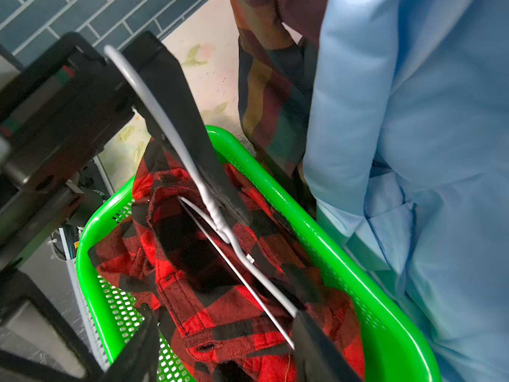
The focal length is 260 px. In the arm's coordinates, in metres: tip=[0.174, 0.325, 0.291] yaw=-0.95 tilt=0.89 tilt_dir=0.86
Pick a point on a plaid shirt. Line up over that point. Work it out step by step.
Plaid shirt: pixel (156, 257)
Spot straight below the gripper: (270, 306)
Error right in the image ~ -0.113 m
Error up in the image ~ 0.041 m
Image right, in the arm's axes = (cos(yaw), sin(yaw)) = (cos(-0.95), sin(-0.95)) = (0.582, -0.813)
Image up, in the arm's axes = (-sin(yaw), cos(yaw)) = (0.813, 0.582)
Move = error right * image right + error up * image up = -0.113 * (0.582, -0.813) + 0.041 * (0.813, 0.582) = (-0.032, 0.116) m
New position = tip + move = (0.174, 0.325) + (-0.032, 0.116) = (0.142, 0.441) m
Distance to move = sqrt((-0.032)**2 + 0.116**2) = 0.120 m
Already lined up (within 0.02 m)? 0.120 >= 0.02, so no
